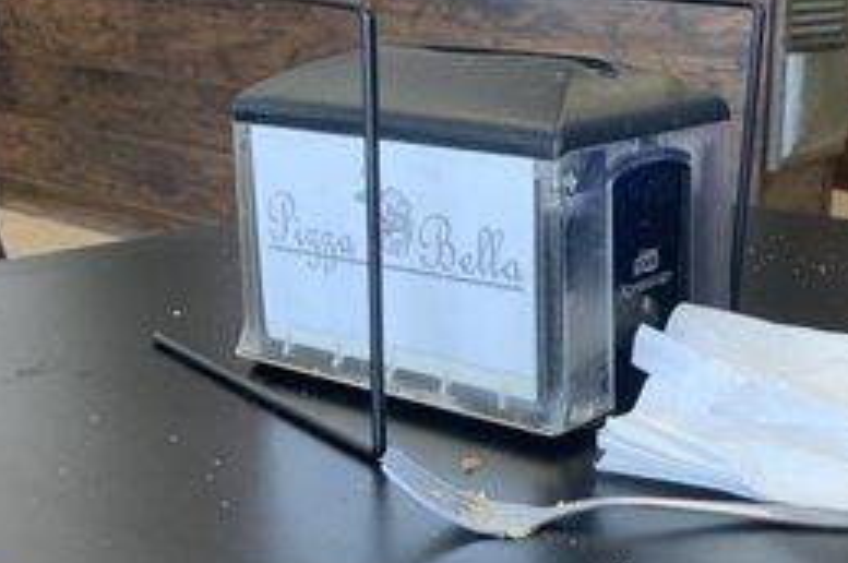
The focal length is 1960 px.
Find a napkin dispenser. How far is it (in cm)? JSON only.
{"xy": [482, 224], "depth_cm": 68.6}
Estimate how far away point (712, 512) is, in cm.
65.5
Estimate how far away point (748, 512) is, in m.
0.653
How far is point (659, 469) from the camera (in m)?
0.670
